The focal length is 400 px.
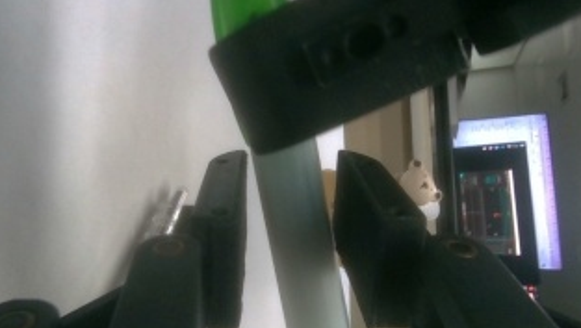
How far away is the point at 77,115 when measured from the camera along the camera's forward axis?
12.4 cm

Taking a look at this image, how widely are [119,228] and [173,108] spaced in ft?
0.20

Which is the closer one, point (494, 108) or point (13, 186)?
point (13, 186)

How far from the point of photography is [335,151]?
0.47 m

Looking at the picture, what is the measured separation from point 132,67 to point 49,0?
0.04m

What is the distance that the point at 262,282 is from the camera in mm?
259

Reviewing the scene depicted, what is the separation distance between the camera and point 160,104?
0.17 metres

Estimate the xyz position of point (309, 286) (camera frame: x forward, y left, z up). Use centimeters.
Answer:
(8.2, -0.3, -2.4)

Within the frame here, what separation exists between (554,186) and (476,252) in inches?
163.71

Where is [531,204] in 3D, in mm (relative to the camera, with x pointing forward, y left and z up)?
(1629, -920, -156)

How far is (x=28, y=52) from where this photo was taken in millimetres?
109

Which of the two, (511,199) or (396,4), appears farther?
(511,199)

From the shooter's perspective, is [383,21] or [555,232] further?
[555,232]

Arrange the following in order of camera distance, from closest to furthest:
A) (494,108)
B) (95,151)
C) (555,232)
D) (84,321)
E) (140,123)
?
(84,321) → (95,151) → (140,123) → (555,232) → (494,108)

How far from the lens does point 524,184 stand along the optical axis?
1643mm

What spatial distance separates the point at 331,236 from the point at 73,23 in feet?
0.35

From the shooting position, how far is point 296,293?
0.270 feet

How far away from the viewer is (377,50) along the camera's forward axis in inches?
2.66

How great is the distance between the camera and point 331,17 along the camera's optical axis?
67mm

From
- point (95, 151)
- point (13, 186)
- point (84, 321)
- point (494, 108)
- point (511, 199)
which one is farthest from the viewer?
point (494, 108)

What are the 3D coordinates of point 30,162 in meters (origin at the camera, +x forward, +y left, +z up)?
(0.108, 0.074, 0.000)

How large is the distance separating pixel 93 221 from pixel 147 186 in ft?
0.10

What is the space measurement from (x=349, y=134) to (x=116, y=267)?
171.9 cm
